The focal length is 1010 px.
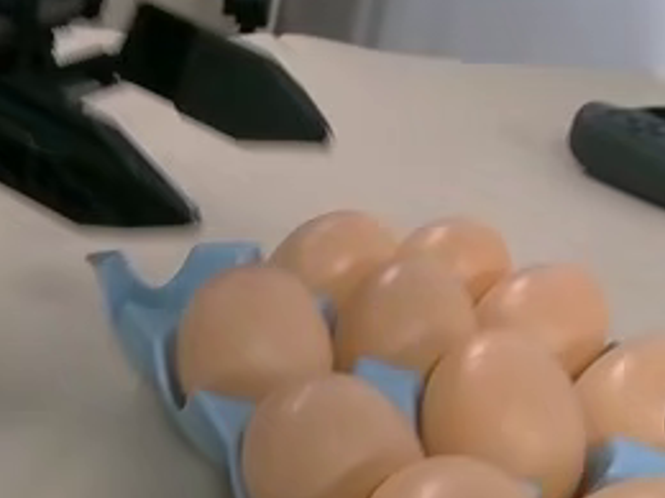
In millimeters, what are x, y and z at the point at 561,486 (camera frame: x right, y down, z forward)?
(56, 59, 246)

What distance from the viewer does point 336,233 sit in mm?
326

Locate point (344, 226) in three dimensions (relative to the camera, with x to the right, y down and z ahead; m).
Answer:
(0.003, -0.007, 0.329)

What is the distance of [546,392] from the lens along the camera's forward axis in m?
0.253

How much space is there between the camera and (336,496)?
0.211 m

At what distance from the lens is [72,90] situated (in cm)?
29.9

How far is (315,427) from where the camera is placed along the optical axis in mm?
220

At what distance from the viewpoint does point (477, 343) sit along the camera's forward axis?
263mm

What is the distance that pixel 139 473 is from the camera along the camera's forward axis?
0.871ft

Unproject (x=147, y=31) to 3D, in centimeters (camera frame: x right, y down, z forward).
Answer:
(-5.7, -6.6, 31.1)

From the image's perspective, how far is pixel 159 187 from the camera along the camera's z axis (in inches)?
9.97

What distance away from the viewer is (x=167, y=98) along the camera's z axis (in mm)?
315
